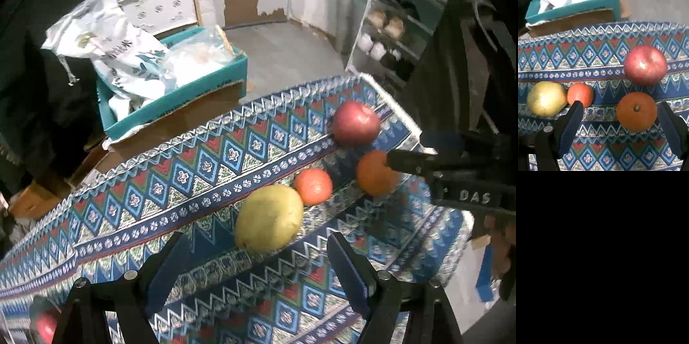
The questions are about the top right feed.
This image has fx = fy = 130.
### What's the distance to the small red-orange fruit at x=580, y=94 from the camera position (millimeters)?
About 214 millimeters

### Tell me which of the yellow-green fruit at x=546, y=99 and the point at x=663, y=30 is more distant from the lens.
The point at x=663, y=30

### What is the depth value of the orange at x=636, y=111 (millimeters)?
About 179 millimeters

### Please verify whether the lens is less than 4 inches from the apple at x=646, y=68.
No

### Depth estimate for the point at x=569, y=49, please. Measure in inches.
About 10.7 inches

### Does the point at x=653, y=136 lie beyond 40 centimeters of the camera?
No

